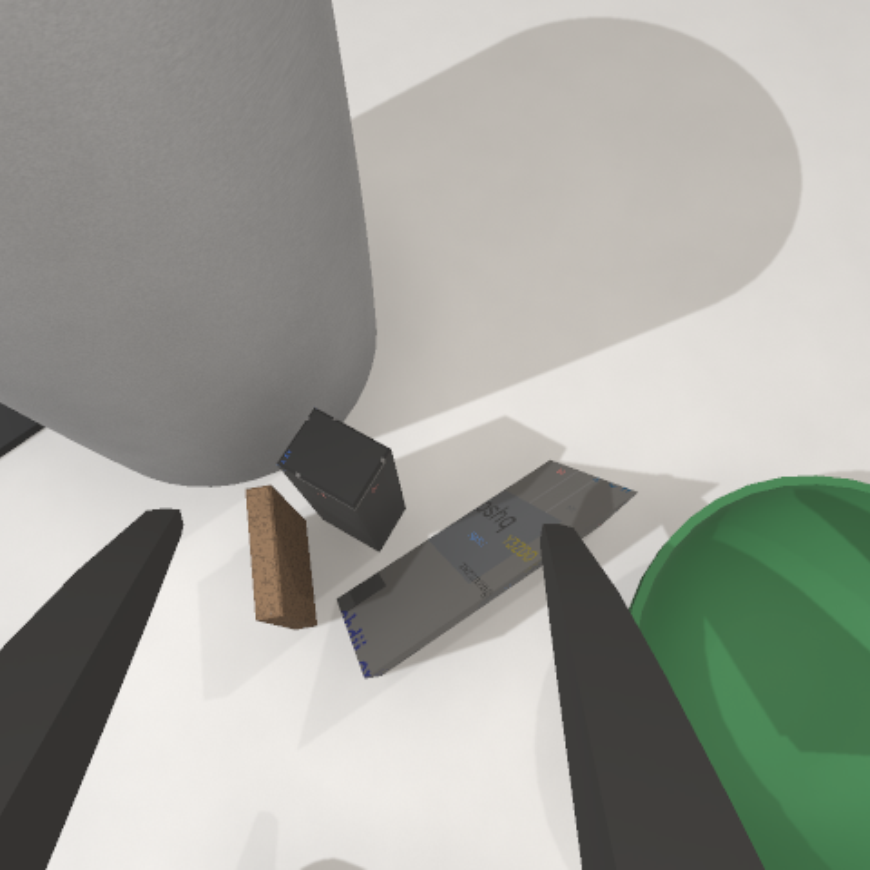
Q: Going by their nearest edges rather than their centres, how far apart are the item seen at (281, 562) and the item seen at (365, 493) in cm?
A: 0.6 cm
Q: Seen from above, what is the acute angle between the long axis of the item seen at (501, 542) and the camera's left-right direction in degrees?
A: 33°
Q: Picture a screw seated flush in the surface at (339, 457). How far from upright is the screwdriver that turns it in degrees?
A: 0°
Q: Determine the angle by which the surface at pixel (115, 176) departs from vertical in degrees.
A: 0°
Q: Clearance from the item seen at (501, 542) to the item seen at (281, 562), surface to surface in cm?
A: 0.8 cm
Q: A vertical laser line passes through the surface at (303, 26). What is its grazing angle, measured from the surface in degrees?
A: 0°
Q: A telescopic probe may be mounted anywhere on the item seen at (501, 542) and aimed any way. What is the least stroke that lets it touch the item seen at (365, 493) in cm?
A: 0.6 cm
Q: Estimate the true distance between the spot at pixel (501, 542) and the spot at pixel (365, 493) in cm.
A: 5.8 cm
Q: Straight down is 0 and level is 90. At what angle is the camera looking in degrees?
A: 19°
